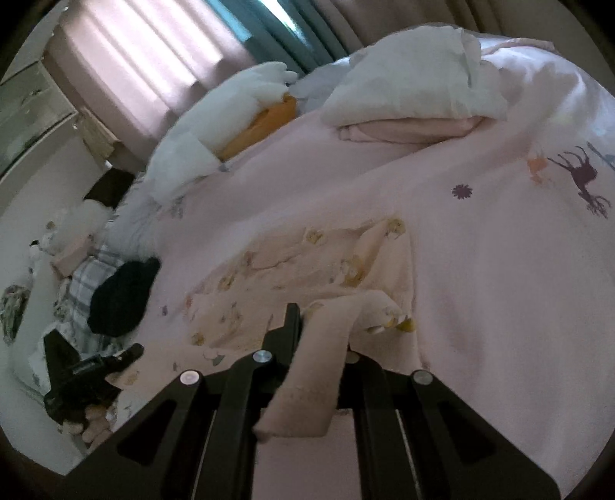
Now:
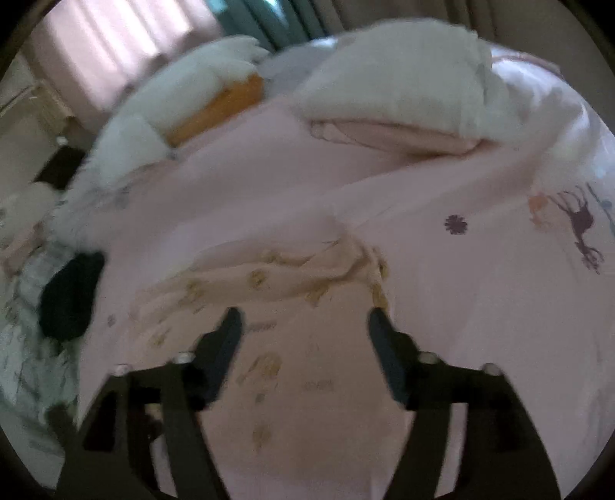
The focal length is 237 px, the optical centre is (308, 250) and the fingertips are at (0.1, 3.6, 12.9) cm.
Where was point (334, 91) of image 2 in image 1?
[353, 99]
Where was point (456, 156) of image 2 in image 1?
[458, 137]
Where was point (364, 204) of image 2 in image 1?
[384, 186]
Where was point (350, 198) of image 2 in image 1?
[372, 183]
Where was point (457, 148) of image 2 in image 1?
[456, 130]
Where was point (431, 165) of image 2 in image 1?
[437, 147]
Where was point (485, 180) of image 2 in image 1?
[485, 152]
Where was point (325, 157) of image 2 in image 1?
[353, 154]
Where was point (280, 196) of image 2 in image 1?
[317, 191]
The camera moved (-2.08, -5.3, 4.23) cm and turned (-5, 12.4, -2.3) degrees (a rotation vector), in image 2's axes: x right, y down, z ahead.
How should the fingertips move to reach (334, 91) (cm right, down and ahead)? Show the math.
Same point in image 1: (353, 99)
Lens distortion: too large to triangulate
Depth: about 23.7 cm
Right of the camera: about 3.1 cm
Down from the camera: about -19.2 cm
Offset = (right, down, depth) - fingertips = (3.1, -19.2, 23.7) - (0.1, 3.6, 12.9) = (3.0, -22.8, 10.8) cm
If I closed now, would that point be between the fingertips? no
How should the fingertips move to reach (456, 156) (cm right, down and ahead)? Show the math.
Same point in image 1: (458, 137)
Lens distortion: too large to triangulate
Depth: about 20.9 cm
Right of the camera: about 16.3 cm
Down from the camera: about -10.4 cm
Offset = (right, down, depth) - fingertips = (16.3, -10.4, 20.9) - (0.1, 3.6, 12.9) = (16.2, -14.0, 8.0) cm
If I closed now, would that point be between the fingertips? no
